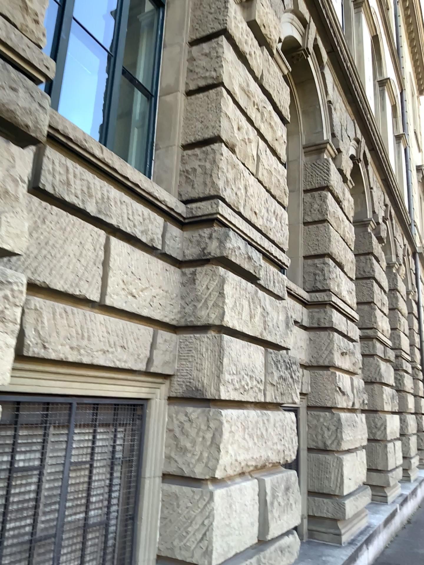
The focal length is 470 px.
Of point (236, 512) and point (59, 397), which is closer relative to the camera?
point (59, 397)

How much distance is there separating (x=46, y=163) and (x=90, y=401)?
145 cm

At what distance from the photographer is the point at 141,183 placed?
126 inches

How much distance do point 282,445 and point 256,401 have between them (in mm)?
714

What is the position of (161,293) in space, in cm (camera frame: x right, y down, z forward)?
(-35, 12, 333)

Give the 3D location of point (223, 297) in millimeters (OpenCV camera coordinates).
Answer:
(87, 158, 3451)

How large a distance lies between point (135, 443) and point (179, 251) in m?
1.39

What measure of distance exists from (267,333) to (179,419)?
3.92 feet

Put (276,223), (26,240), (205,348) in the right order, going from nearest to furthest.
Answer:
(26,240)
(205,348)
(276,223)

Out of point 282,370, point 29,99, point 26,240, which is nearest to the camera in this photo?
point 29,99

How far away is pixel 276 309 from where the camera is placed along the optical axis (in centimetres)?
432

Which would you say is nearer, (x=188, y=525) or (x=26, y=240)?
(x=26, y=240)

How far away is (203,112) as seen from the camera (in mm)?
3854

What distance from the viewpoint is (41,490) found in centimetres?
261

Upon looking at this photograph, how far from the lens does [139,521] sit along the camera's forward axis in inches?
121

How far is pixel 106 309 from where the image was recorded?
2.84 m

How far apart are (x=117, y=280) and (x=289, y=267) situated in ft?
7.95

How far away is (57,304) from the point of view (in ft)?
8.17

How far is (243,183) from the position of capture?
407cm

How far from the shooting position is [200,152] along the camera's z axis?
12.4 ft

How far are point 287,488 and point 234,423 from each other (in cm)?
111

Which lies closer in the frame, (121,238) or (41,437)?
(41,437)

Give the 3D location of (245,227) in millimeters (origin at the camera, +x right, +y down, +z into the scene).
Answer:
(289, -418, 3994)
